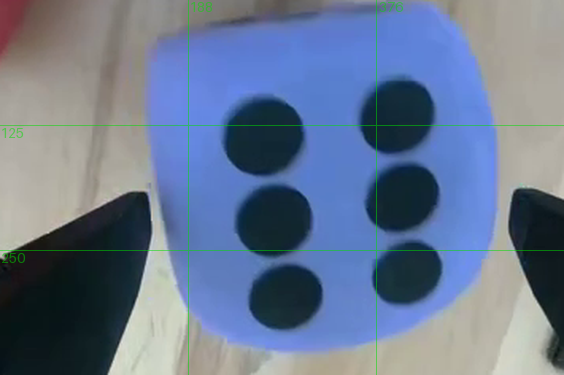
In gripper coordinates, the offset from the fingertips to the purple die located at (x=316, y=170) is 3 mm to the left, 12 mm up and 6 mm back.
